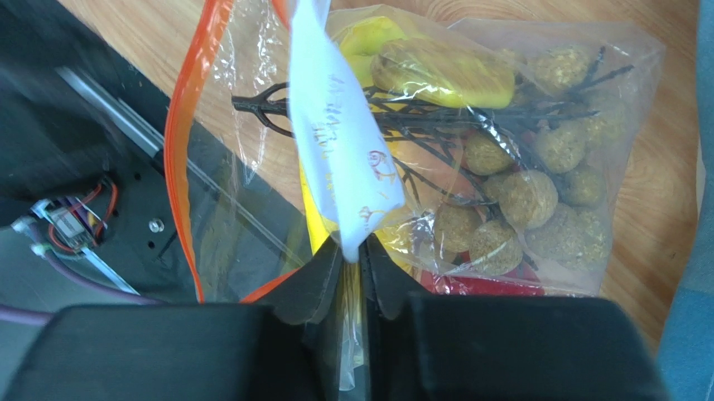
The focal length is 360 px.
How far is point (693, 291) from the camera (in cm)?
17.4
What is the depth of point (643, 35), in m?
0.21
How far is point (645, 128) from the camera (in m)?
0.22
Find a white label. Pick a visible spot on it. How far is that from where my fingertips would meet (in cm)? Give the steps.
Where the fingertips would meet: at (350, 240), depth ≈ 14.9 cm
White label: at (343, 151), depth ≈ 10.9 cm
Ahead = object depth - fingertip depth = 10.9 - 14.9 = -4.0 cm
Right of the fingertips ≈ -0.2 cm
Down from the fingertips ≈ -3.2 cm
Total distance = sqrt(ahead^2 + right^2 + down^2) = sqrt((-4.0)^2 + (-0.2)^2 + (-3.2)^2) = 5.1 cm
